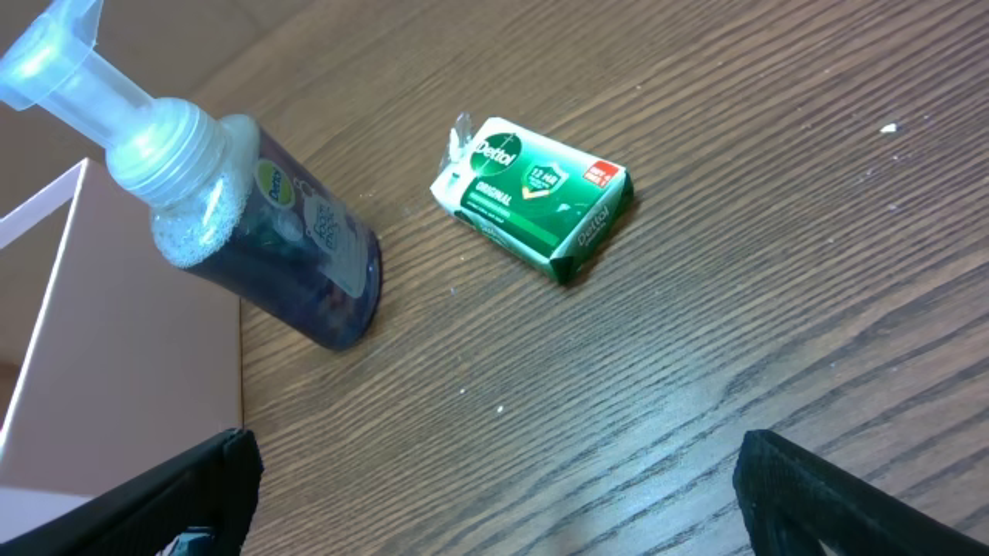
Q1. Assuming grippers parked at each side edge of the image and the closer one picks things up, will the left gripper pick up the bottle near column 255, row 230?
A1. yes

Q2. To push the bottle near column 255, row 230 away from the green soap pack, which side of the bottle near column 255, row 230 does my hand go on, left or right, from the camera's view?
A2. right

